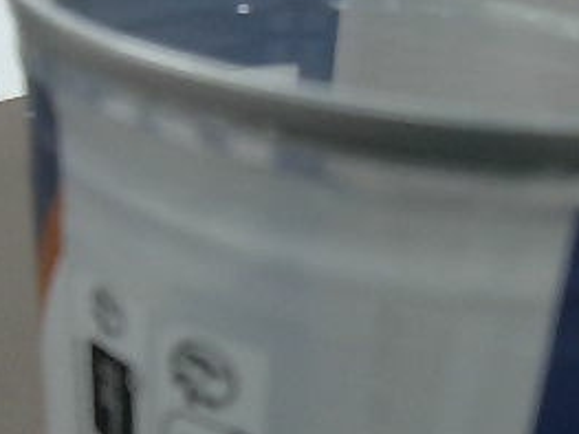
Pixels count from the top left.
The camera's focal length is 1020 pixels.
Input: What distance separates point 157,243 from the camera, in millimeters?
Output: 136
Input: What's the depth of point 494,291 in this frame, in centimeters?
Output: 13.4
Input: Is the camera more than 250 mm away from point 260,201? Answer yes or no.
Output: no
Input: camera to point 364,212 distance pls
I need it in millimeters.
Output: 130
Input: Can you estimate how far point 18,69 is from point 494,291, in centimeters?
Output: 95.4
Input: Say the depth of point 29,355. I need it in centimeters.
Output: 40.9
